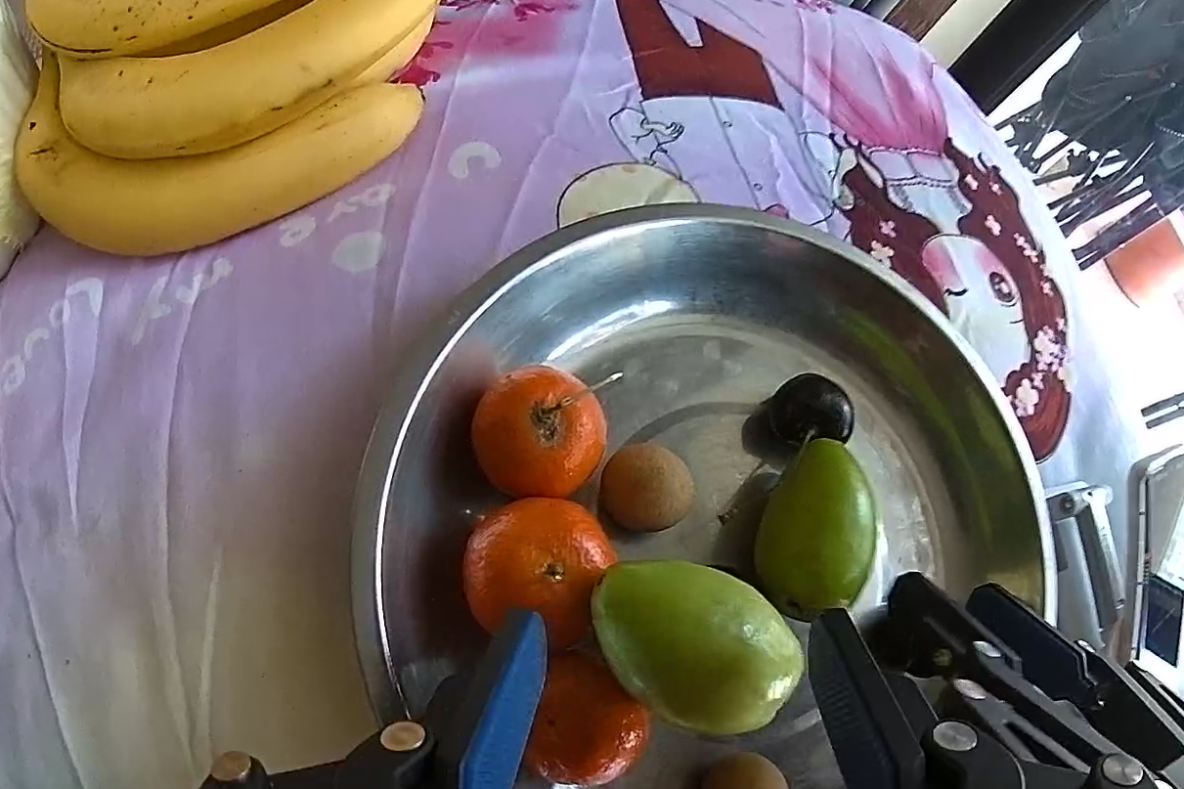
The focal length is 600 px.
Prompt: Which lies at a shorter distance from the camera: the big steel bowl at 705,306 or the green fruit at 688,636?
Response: the green fruit

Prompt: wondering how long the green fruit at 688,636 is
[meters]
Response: 0.051m

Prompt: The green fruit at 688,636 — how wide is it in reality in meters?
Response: 0.035m

